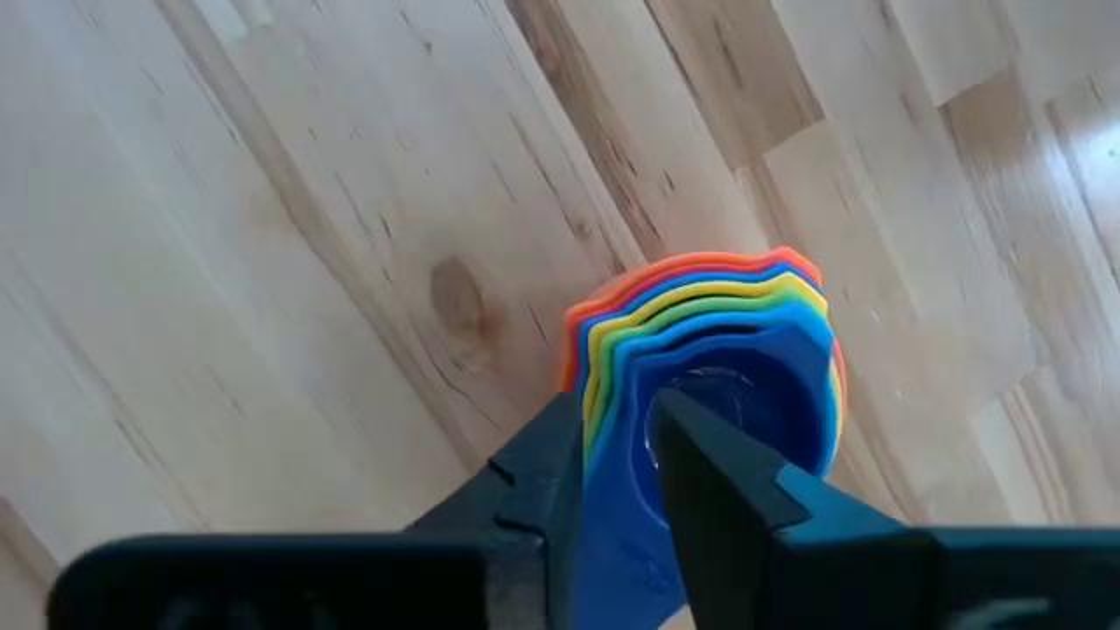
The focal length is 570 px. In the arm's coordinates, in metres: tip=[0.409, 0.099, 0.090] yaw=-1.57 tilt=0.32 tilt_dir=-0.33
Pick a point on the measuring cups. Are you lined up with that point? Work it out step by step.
Measuring cups: pixel (711, 378)
Going straight down, the gripper lands at: (600, 385)
Error right in the image: about 0.029 m
Error up in the image: about 0.000 m
Image right, in the arm's axes = (cos(yaw), sin(yaw)) = (cos(-1.57), sin(-1.57)) = (0.001, -1.000)
Image up, in the arm's axes = (-sin(yaw), cos(yaw)) = (1.000, 0.001)
Move = error right * image right + error up * image up = 0.029 * (0.001, -1.000) + 0.000 * (1.000, 0.001) = (0.000, -0.029) m
Goal = tip + move = (0.409, 0.099) + (0.000, -0.029) = (0.409, 0.070) m
Length of the move = sqrt(0.000^2 + (-0.029)^2) = 0.029 m
Lined up (within 0.02 m)? 0.029 >= 0.02, so no
